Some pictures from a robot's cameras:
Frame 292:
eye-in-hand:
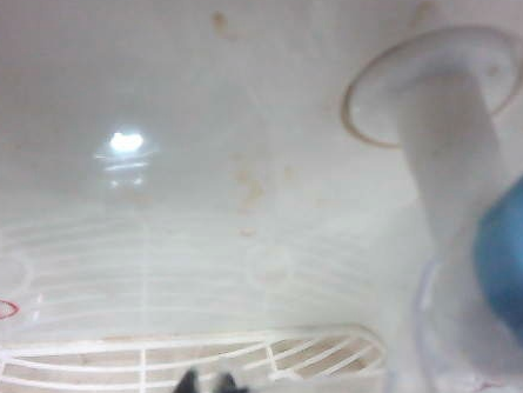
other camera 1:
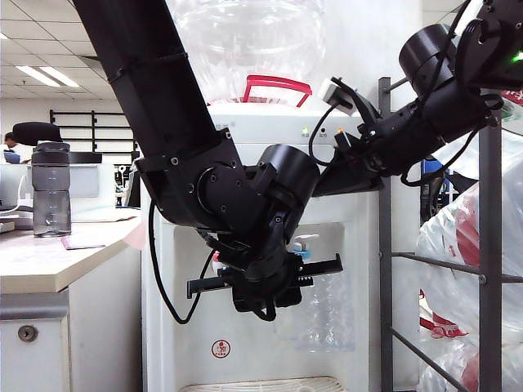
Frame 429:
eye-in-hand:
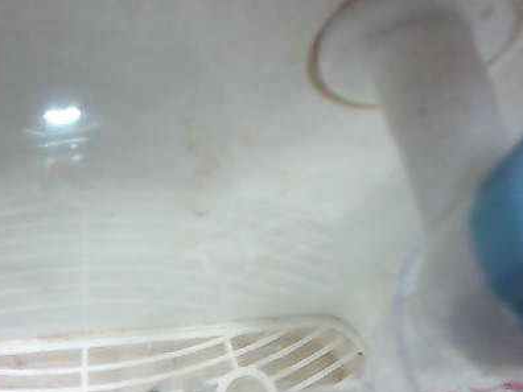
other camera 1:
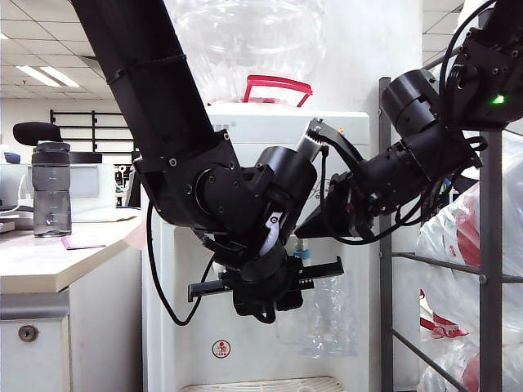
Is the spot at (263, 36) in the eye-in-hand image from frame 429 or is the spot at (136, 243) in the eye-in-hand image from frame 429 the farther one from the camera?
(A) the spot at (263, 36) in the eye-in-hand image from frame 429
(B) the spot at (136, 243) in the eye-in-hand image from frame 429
(B) the spot at (136, 243) in the eye-in-hand image from frame 429

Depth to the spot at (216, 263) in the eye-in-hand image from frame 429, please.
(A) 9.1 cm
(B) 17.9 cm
(B) 17.9 cm

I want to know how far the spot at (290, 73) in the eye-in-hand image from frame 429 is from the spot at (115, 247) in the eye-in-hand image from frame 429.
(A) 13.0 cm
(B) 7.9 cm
(B) 7.9 cm

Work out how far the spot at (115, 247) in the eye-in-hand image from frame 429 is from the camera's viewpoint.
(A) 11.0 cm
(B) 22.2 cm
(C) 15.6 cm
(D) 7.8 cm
(C) 15.6 cm

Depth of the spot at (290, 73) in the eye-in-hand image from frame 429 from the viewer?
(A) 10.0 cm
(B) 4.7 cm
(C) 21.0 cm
(A) 10.0 cm

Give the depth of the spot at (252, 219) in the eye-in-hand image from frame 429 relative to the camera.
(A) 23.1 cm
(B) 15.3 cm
(B) 15.3 cm

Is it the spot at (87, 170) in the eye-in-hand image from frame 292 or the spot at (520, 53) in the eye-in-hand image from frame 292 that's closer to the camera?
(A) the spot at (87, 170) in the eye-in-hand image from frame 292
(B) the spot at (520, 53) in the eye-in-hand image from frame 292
(B) the spot at (520, 53) in the eye-in-hand image from frame 292

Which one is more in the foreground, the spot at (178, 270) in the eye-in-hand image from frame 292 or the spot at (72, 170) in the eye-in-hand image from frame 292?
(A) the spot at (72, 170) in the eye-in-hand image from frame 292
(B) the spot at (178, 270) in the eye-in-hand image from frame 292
(A) the spot at (72, 170) in the eye-in-hand image from frame 292

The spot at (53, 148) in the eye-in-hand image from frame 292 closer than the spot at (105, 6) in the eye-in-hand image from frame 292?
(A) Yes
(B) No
(B) No

